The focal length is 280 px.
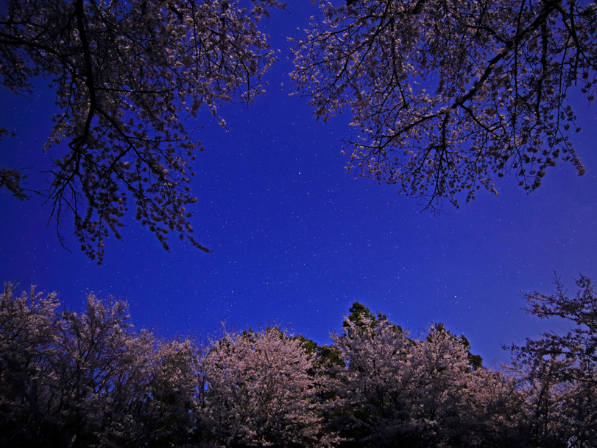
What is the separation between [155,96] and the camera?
16.9 ft

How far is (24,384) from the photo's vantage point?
28.8 feet

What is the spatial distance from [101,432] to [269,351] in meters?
5.96

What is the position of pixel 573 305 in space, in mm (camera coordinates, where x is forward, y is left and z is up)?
(8576, -8928, -2622)

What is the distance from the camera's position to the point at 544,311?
909cm

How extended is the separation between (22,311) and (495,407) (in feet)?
57.9

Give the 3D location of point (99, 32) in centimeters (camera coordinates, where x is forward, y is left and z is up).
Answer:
(383, 264, 257)

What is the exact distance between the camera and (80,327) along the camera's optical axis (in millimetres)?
10382

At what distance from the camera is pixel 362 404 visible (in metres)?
11.3

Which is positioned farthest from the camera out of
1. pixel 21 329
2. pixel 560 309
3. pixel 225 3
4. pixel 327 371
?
pixel 327 371

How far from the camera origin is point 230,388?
11.3 metres

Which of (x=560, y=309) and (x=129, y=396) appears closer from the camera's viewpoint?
(x=560, y=309)

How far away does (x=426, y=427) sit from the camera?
34.2 ft

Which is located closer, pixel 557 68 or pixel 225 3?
pixel 557 68

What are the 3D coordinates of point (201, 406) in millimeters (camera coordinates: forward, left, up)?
(11091, 3578, -6834)

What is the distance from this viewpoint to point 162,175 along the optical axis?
206 inches

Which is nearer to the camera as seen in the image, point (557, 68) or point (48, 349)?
point (557, 68)

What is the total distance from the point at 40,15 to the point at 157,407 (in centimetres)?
1184

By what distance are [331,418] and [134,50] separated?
1355cm

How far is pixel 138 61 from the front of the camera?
4979 mm

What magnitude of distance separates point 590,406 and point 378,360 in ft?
22.3

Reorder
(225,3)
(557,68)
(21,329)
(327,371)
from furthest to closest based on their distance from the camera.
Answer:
(327,371) > (21,329) > (225,3) > (557,68)

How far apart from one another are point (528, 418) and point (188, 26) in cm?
1549
